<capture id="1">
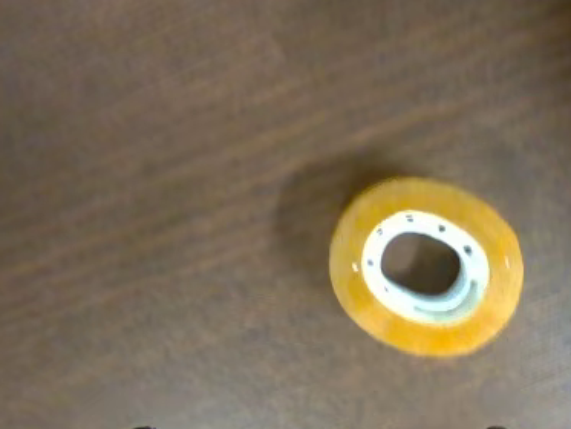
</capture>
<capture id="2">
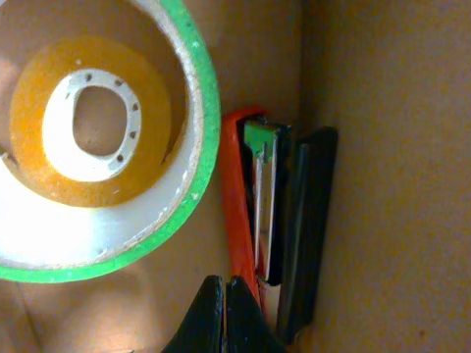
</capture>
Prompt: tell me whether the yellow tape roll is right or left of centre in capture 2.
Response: left

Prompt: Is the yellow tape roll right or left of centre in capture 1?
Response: right

